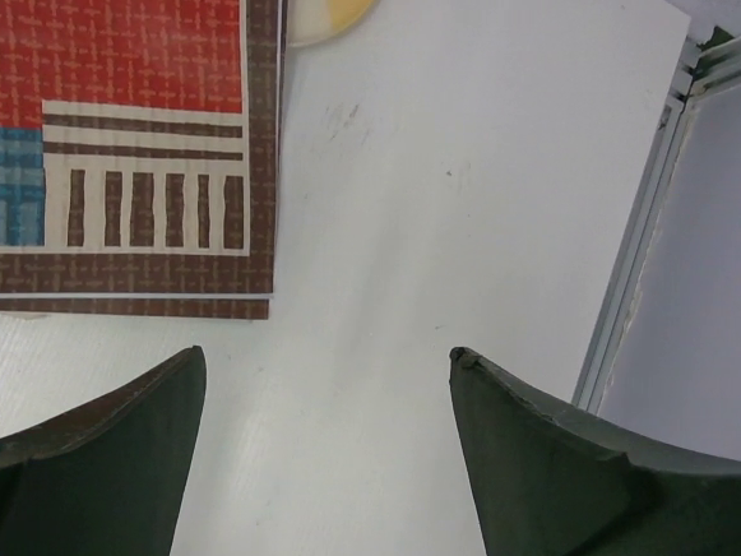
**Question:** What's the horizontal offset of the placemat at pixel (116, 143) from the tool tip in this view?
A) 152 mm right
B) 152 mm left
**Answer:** B) 152 mm left

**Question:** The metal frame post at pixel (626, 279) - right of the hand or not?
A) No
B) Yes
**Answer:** B) Yes

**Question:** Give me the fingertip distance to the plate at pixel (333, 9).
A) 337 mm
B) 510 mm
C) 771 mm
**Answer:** A) 337 mm

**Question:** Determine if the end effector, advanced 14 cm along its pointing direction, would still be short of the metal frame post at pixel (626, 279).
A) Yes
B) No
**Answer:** A) Yes

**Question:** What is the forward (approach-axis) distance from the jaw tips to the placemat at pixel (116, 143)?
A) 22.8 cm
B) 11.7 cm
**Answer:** A) 22.8 cm

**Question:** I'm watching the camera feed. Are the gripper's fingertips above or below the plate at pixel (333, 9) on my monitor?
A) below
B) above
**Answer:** A) below

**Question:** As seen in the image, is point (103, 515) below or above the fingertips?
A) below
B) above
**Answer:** A) below

